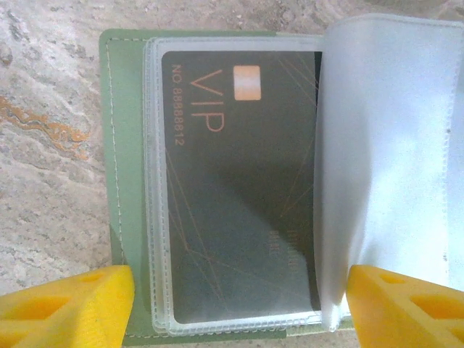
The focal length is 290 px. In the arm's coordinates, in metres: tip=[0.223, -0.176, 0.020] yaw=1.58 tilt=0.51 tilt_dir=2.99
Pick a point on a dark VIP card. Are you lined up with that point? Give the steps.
Dark VIP card: pixel (239, 188)
Spot straight below the gripper: (239, 281)
Error right in the image ≈ -0.001 m
Error up in the image ≈ 0.030 m
Image right, in the arm's axes = (cos(yaw), sin(yaw)) = (cos(1.58), sin(1.58)) = (-0.009, 1.000)
Image up, in the arm's axes = (-sin(yaw), cos(yaw)) = (-1.000, -0.009)
Move = error right · image right + error up · image up = -0.001 · (-0.009, 1.000) + 0.030 · (-1.000, -0.009) = (-0.030, -0.001) m
New position = tip + move = (0.223, -0.176) + (-0.030, -0.001) = (0.193, -0.177) m
Distance to move = √((-0.030)² + (-0.001)²) = 0.030 m
Lined up (within 0.02 m)? 0.030 ≥ 0.02, so no
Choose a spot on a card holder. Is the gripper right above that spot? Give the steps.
Card holder: pixel (122, 145)
Spot straight below the gripper: (239, 281)
Error right in the image ≈ -0.041 m
Error up in the image ≈ 0.045 m
Image right, in the arm's axes = (cos(yaw), sin(yaw)) = (cos(1.58), sin(1.58)) = (-0.009, 1.000)
Image up, in the arm's axes = (-sin(yaw), cos(yaw)) = (-1.000, -0.009)
Move = error right · image right + error up · image up = -0.041 · (-0.009, 1.000) + 0.045 · (-1.000, -0.009) = (-0.045, -0.041) m
New position = tip + move = (0.223, -0.176) + (-0.045, -0.041) = (0.178, -0.217) m
Distance to move = √((-0.045)² + (-0.041)²) = 0.061 m
Lined up (within 0.02 m)? 0.061 ≥ 0.02, so no
